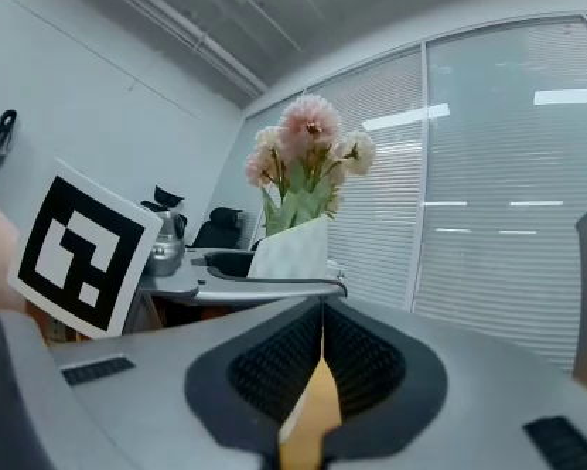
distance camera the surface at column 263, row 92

Looks like 233.6 cm.

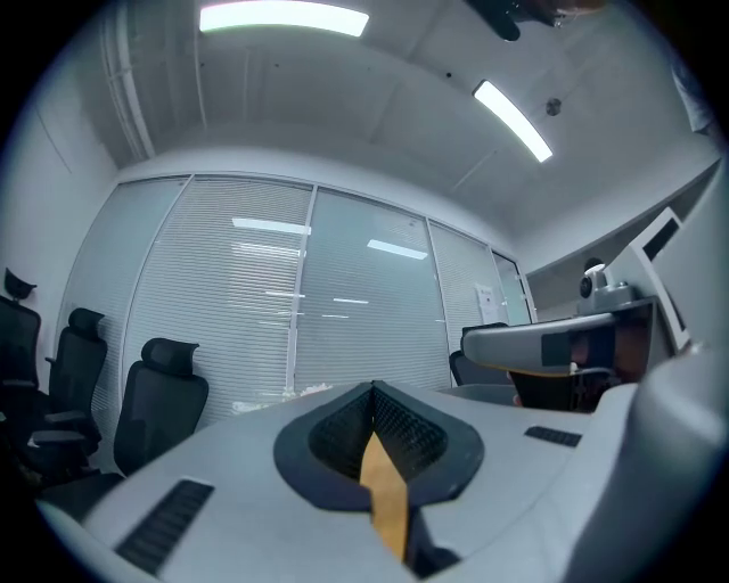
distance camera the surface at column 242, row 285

Looks like 83.1 cm.

